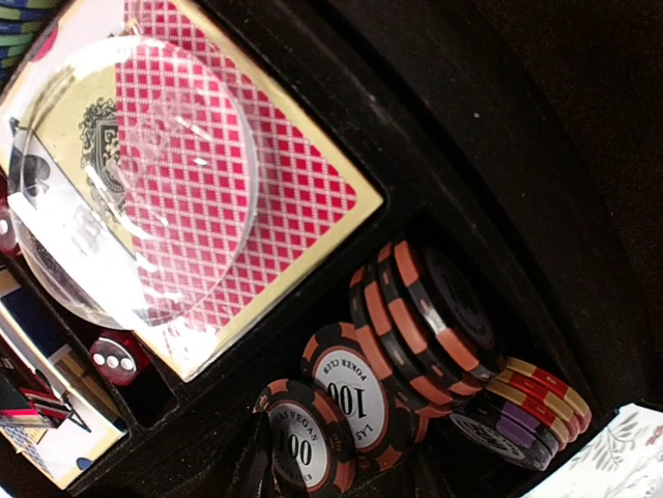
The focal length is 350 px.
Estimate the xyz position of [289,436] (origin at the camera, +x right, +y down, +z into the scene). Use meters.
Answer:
(-0.012, 0.052, 0.087)

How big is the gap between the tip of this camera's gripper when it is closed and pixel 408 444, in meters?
0.027

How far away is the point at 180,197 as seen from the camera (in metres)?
0.067

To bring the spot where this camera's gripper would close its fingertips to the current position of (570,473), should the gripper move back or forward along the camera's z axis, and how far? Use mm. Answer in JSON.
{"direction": "forward", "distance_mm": 35}

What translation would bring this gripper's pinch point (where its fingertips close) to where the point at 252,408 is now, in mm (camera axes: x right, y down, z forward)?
(-27, -2, 7)

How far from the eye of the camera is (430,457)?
6.7 centimetres

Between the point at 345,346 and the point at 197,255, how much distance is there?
1.57 inches

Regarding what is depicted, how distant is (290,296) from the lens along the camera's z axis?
76mm

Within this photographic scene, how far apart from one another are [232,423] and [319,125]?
93 mm

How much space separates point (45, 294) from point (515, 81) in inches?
5.13

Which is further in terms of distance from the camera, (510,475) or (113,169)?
(510,475)

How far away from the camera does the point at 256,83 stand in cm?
6.4

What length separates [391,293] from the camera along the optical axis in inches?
2.46

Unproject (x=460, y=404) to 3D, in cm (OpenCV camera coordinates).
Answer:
(2.6, 3.2, 6.4)

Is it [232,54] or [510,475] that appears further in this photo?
[510,475]

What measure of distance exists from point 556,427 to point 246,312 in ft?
0.262

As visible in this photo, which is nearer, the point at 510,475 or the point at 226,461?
the point at 226,461

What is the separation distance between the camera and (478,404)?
76mm

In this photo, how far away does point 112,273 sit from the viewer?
0.228 feet

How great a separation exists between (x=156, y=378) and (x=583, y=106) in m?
0.120

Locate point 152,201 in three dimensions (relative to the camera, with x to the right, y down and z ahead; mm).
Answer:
(-37, -9, 66)

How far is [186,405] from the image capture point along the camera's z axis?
83mm

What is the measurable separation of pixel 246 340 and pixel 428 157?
0.055m

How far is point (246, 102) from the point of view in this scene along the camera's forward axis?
6.4cm

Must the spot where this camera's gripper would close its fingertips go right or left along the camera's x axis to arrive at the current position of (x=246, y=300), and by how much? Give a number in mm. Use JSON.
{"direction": "left", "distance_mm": 20}
